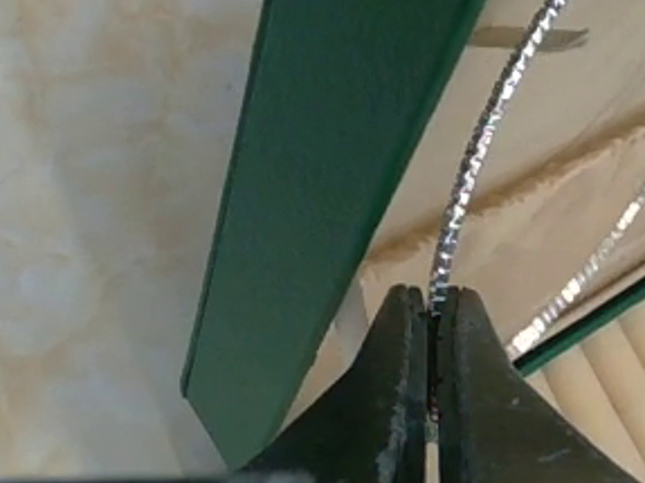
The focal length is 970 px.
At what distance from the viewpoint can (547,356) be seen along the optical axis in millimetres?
263

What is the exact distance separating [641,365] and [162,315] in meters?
0.140

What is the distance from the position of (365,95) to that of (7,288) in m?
0.195

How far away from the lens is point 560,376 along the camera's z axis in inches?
10.46

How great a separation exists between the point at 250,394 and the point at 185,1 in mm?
169

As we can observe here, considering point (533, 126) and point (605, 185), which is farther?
point (605, 185)

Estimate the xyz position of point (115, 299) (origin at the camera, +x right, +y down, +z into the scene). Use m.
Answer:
(-0.058, 0.016, 0.289)

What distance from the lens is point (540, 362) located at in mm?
263

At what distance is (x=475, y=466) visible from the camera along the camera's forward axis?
0.082 metres

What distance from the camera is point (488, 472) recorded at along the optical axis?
8.0cm

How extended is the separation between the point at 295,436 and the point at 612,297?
20.4 cm

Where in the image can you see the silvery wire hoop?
(497, 99)

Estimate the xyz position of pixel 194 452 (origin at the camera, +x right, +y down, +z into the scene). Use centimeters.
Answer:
(-3.5, 5.9, 28.4)

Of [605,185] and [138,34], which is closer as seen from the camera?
[605,185]

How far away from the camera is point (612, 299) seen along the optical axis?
0.278m

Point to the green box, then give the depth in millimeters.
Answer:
(367, 32), 103 millimeters

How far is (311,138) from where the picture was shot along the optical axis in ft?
0.412

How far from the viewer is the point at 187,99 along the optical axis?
0.312 meters
